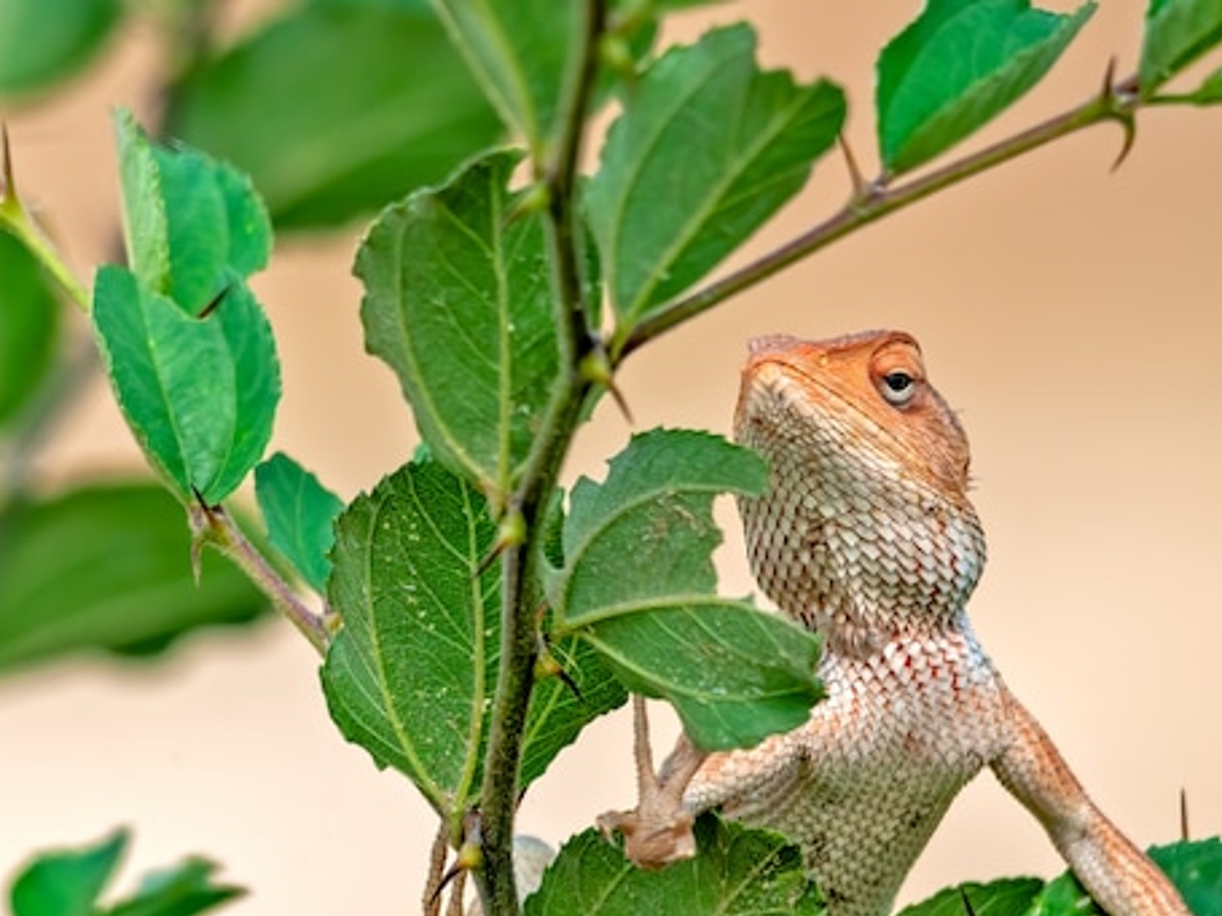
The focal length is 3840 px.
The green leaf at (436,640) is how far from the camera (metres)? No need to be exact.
0.29 metres
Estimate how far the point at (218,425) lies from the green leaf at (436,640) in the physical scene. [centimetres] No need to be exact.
3 centimetres
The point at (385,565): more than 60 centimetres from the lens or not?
No
